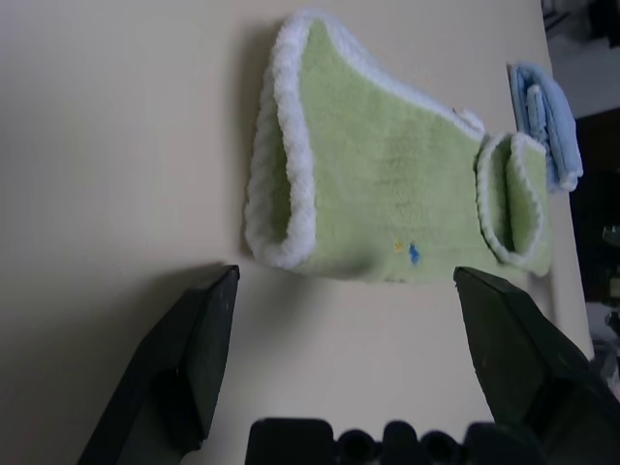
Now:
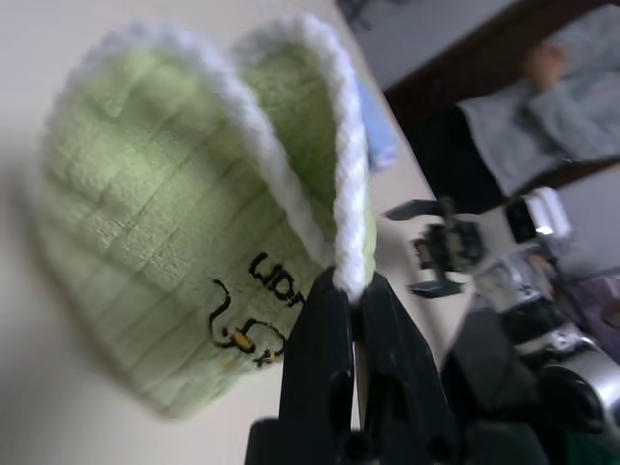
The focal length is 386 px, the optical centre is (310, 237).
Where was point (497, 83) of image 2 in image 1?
out of view
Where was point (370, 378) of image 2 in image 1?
on the gripper
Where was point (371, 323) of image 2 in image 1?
on the gripper
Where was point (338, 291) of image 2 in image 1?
on the gripper
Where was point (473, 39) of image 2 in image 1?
out of view
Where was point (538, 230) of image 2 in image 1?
out of view
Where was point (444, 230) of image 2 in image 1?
out of view
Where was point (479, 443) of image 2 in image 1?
on the gripper
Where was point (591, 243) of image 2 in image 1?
out of view
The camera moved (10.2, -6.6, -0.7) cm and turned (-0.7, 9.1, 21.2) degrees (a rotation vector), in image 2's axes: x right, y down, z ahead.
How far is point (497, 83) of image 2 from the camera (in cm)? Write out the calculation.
In image 1: out of view, so can't triangulate
Estimated depth ≈ 163.5 cm
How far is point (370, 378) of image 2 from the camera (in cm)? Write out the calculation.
In image 1: it moves with the camera, so can't triangulate
Estimated depth ≈ 7.8 cm
